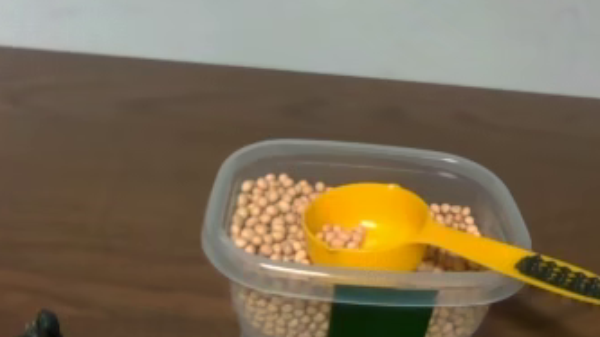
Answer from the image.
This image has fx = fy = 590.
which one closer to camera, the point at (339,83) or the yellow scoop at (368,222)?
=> yellow scoop at (368,222)
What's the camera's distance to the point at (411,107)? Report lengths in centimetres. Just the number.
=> 58
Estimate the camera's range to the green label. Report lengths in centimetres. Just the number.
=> 28
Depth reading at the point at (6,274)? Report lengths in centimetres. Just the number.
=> 35
